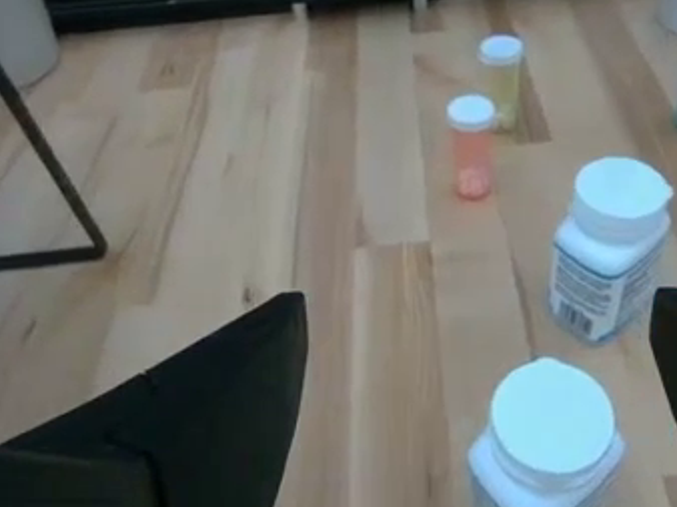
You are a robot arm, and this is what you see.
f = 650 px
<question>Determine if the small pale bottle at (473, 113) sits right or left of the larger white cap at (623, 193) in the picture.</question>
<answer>left</answer>
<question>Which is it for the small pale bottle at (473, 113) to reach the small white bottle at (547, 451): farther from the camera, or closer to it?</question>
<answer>closer</answer>
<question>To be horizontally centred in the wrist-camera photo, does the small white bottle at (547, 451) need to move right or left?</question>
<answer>left</answer>
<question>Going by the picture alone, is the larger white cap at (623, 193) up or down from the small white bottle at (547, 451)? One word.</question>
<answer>up</answer>
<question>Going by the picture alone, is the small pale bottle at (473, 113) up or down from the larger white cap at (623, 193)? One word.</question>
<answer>up</answer>
